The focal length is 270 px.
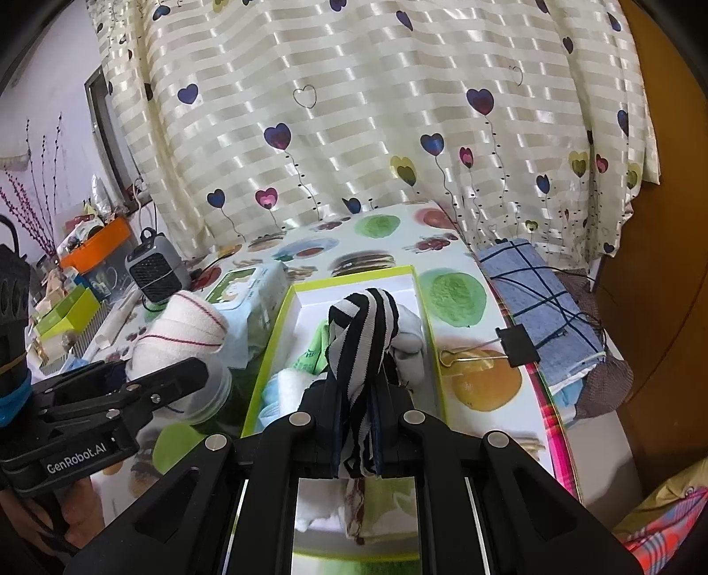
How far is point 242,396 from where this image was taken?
220mm

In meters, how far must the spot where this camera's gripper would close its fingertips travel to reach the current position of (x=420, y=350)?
0.089

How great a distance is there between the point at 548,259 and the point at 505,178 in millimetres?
254

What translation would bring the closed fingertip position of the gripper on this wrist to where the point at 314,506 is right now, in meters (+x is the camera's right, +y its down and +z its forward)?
(-0.024, 0.092, 0.000)

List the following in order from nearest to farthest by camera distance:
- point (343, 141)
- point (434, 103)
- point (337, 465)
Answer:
point (337, 465) < point (434, 103) < point (343, 141)

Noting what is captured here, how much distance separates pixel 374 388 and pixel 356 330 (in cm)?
2.2

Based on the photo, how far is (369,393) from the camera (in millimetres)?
95

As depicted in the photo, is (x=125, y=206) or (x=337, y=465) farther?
(x=125, y=206)

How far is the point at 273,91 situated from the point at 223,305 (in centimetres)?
45.7

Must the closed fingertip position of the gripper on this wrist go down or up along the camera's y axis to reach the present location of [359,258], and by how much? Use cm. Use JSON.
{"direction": "up", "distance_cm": 9.4}

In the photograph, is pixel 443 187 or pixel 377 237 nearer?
pixel 377 237

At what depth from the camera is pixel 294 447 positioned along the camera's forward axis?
0.067 m

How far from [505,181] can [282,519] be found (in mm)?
697

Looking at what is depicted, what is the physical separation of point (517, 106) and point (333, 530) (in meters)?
0.725

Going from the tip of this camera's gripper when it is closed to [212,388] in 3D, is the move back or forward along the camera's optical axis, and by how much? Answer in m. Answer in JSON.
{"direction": "forward", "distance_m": 0.065}

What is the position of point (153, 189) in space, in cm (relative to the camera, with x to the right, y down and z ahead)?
(-49.5, -26.8, 50.6)

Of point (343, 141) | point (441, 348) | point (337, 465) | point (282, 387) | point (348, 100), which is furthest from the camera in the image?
point (343, 141)

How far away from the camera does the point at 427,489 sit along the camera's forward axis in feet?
0.161

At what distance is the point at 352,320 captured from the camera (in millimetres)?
100

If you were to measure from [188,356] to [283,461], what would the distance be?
107 mm

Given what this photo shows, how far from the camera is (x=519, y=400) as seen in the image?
0.181m

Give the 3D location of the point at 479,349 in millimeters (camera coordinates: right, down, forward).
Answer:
(121, 50, 235)

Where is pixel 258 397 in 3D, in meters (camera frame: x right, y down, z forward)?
(-0.081, 0.088, 0.216)

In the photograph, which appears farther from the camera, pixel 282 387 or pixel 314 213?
pixel 314 213

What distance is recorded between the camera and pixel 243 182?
21.46 inches

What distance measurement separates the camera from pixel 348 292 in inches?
13.00

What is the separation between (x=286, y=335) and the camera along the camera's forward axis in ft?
0.954
